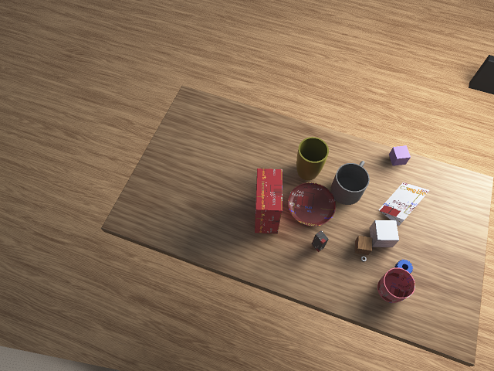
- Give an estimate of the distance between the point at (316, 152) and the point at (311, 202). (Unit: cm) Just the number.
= 14.5
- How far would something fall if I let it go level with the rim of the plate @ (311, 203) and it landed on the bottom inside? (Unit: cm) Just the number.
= 1.1
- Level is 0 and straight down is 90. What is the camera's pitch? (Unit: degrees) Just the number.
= 63
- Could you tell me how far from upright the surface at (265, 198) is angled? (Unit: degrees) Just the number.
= 90
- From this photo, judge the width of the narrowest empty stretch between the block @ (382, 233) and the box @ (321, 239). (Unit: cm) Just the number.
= 13.1
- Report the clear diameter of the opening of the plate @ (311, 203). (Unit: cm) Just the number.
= 13.2
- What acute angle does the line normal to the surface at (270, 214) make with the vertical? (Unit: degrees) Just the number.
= 89
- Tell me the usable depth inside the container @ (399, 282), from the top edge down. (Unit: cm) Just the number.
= 6.1
